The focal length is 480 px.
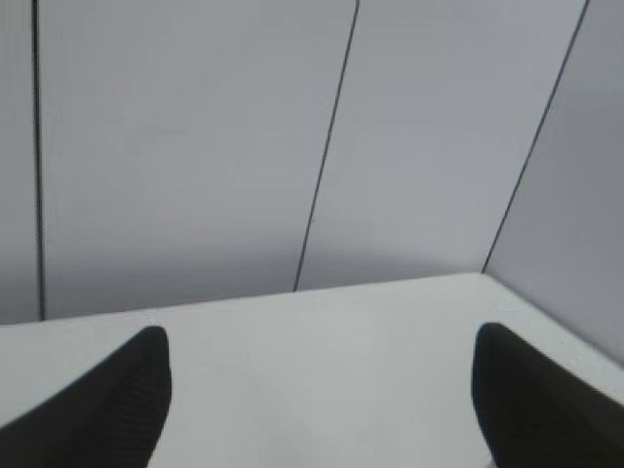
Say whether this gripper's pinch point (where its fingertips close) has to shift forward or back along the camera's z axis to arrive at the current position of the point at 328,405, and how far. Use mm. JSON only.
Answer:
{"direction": "forward", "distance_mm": 423}

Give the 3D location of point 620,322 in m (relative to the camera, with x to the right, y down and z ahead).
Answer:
(0.469, 0.158, 0.736)

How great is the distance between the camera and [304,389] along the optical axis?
0.56 metres

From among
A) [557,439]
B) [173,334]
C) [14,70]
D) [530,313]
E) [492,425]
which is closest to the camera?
[557,439]

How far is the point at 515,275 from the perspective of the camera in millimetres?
899

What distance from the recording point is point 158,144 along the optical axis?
581mm

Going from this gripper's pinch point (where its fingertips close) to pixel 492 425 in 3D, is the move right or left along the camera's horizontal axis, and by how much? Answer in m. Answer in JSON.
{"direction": "right", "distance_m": 0.038}

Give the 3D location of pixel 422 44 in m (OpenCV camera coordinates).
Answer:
(0.153, -0.240, 0.665)

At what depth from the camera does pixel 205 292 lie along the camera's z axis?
705 millimetres

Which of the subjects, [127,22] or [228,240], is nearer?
[127,22]

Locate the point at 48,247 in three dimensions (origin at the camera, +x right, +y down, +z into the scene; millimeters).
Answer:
(-318, 35, 583)

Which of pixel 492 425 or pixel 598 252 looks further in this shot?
pixel 598 252

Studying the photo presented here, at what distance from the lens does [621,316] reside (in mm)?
734

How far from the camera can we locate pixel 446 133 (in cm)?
75.0

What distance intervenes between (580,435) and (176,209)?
1.958 feet

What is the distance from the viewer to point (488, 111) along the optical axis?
76.2 cm

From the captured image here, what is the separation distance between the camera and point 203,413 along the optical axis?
0.49 m

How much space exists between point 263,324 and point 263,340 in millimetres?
35

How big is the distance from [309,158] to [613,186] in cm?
47.0

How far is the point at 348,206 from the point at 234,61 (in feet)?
0.92

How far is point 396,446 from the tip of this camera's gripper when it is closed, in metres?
0.45

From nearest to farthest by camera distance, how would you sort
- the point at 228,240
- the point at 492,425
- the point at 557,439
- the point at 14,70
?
the point at 557,439 → the point at 492,425 → the point at 14,70 → the point at 228,240

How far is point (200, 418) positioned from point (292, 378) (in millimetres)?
120

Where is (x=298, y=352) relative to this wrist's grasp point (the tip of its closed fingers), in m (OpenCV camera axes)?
(-0.019, 0.137, 0.495)

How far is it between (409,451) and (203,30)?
1.671 feet

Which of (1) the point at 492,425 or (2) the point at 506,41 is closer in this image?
(1) the point at 492,425

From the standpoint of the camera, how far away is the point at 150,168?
59.1cm
